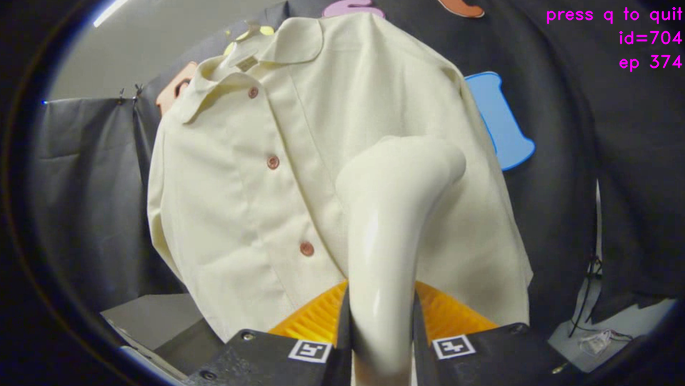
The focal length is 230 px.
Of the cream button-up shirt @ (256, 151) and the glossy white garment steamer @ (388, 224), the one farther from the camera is the cream button-up shirt.
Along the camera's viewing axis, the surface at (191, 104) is 0.225 m out.
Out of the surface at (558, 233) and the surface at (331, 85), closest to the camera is the surface at (331, 85).
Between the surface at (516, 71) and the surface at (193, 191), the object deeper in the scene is the surface at (516, 71).
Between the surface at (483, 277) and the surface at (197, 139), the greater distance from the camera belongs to the surface at (197, 139).
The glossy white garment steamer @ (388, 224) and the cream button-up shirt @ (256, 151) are 0.155 m apart.
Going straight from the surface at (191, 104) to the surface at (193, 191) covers 0.122 m.
